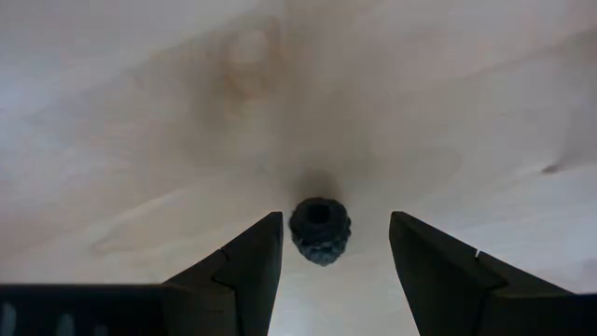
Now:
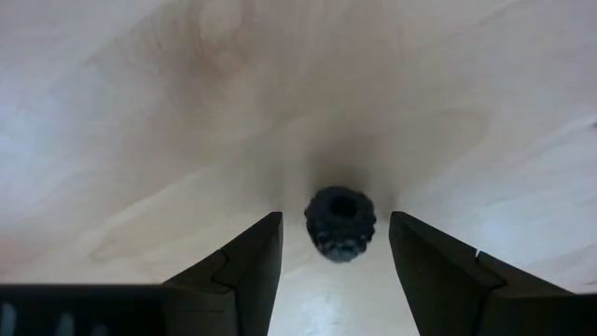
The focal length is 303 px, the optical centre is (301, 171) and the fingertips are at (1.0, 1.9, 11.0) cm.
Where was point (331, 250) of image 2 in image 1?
[313, 253]
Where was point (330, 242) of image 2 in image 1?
[312, 245]
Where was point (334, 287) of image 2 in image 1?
[313, 289]
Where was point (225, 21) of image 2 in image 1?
[252, 53]
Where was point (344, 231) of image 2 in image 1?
[324, 236]
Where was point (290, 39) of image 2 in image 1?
[305, 74]
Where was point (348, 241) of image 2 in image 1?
[331, 244]
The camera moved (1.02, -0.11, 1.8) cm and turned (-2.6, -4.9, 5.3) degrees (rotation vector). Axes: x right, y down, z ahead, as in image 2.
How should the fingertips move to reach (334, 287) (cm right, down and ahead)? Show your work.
Same point in image 1: (313, 289)
Lens distortion: small
Without the rotation = (313, 289) rotated by (2.6, 4.9, -5.3) degrees = (349, 272)
Shift in x = 349 - 334 = 15 px
Pixels from centre = 349 - 301 = 48 px
Depth = (focal length * move right - pixels from centre * move ahead) / shift = (303 * 1.02 - 48 * 1.8) / 15 = (309.06 - 86.4) / 15 = 222.66 / 15 = 14.8 cm
Right of the camera = (x - centre x) * depth / focal length = (334 - 301) * 14.8 / 303 = 1.6 cm
Down from the camera = (y - centre y) * depth / focal length = (287 - 171) * 14.8 / 303 = 5.7 cm
From the fingertips = (right, down, depth) - fingertips = (1.6, 5.7, 14.8) - (1.0, 1.9, 11.0) = (0.6, 3.8, 3.8) cm
Between the fingers? no
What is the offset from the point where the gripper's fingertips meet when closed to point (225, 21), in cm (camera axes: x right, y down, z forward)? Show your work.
Same point in image 1: (252, 53)
Lens distortion: small
Without the rotation = (252, 53) rotated by (2.6, 4.9, -5.3) degrees = (266, 42)
Shift in x = 266 - 225 = 41 px
Pixels from centre = 266 - 301 = -35 px
Depth = (focal length * move right - pixels from centre * move ahead) / shift = (303 * 1.02 - (-35) * 1.8) / 41 = (309.06 - (-63)) / 41 = 372.06 / 41 = 9.1 cm
Right of the camera = (x - centre x) * depth / focal length = (225 - 301) * 9.1 / 303 = -2.3 cm
Down from the camera = (y - centre y) * depth / focal length = (21 - 171) * 9.1 / 303 = -4.5 cm
From the fingertips = (right, down, depth) - fingertips = (-2.3, -4.5, 9.1) - (1.0, 1.9, 11.0) = (-3.3, -6.4, -1.9) cm
Between the fingers? no
